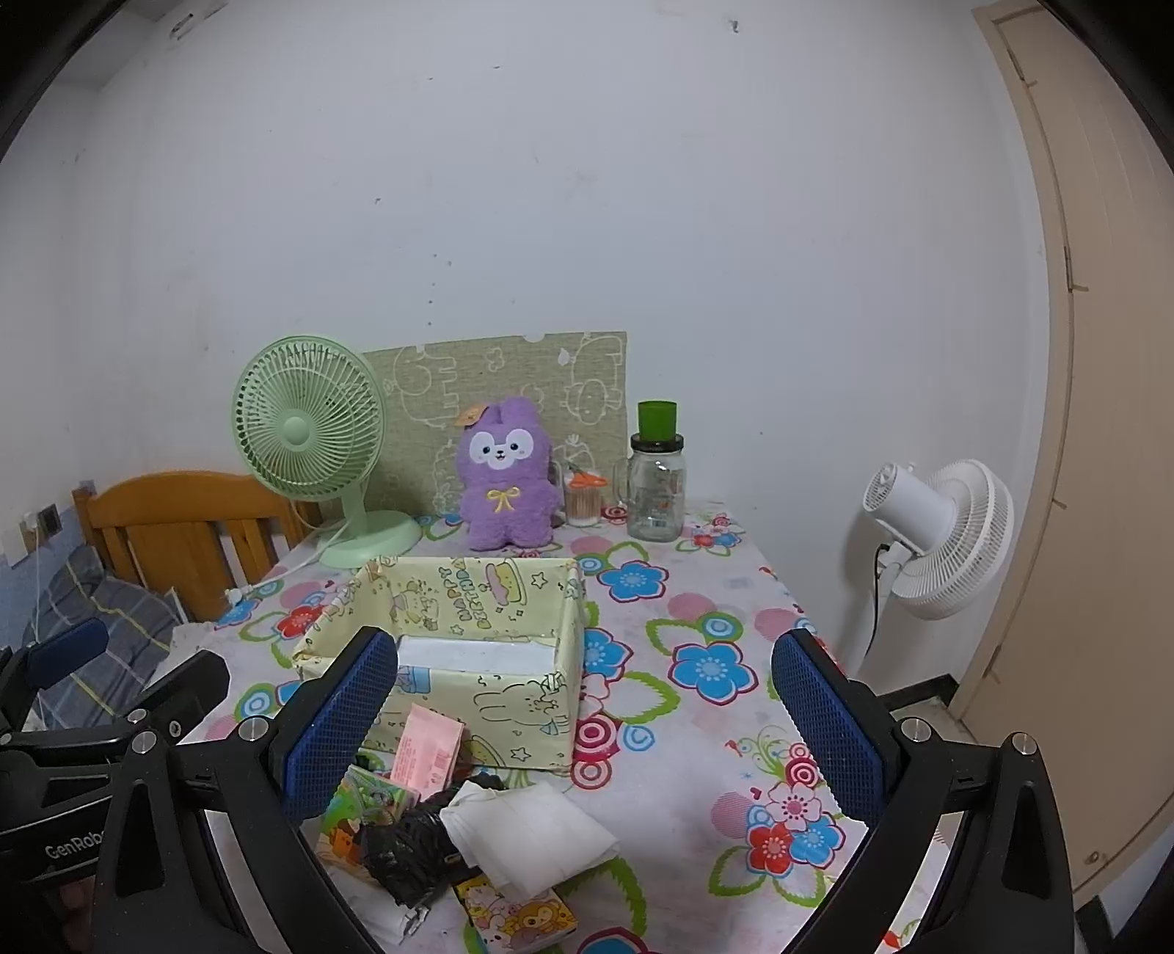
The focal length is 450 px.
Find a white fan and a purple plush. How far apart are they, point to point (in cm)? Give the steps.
White fan: at (952, 521), depth ≈ 56.0 cm
Purple plush: at (503, 455), depth ≈ 62.1 cm
Difference in the image plane ≈ 72.1 cm
Depth difference = 62.1 − 56.0 = 6.1 cm
Distance = √(difference in the image plane² + depth difference²) = √(72.1² + 6.1²) = 72.4 cm
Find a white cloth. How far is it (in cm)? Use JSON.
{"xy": [532, 839], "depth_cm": 19.5}
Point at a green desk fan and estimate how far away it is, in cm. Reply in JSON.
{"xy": [307, 402], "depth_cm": 45.6}
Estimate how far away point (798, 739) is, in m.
0.29
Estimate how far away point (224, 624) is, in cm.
43.0
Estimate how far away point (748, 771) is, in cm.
27.1
